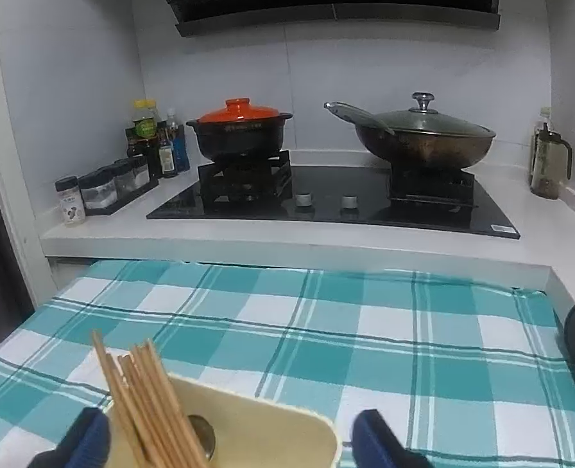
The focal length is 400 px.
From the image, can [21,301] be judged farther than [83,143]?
No

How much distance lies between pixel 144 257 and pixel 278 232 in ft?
0.873

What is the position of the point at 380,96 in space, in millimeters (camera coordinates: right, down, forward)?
(271, -396, 1058)

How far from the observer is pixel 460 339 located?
476mm

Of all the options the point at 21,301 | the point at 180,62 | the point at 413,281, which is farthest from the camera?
the point at 180,62

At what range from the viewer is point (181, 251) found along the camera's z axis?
0.701m

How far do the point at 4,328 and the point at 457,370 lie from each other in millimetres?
1088

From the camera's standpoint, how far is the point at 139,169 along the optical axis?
1010 mm

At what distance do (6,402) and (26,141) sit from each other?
1.950 feet

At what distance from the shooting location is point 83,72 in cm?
88.9

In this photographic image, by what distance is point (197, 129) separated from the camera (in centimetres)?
88.9

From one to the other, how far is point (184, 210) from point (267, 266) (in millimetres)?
258

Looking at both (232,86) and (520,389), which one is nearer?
(520,389)

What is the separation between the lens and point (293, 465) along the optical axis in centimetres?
25.3

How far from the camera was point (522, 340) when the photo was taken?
0.464 meters

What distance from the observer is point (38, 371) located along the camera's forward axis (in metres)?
0.438

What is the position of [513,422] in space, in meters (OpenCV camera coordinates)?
(0.251, 0.184, 0.337)
